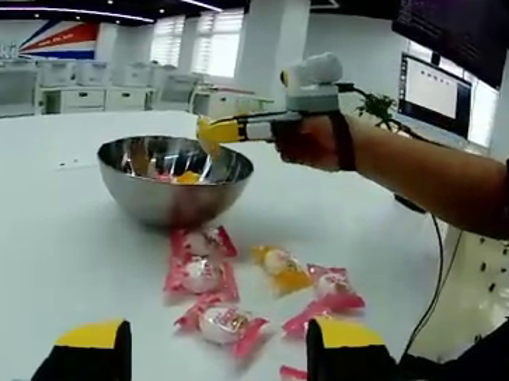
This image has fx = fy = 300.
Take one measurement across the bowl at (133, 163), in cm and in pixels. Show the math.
True span ≈ 15.8 cm
Opposite edges: (104, 182), (246, 182)
Apparent span = 246 - 104 = 142 px
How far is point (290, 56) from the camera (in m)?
4.183
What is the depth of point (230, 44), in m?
5.263
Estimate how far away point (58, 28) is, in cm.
575.2
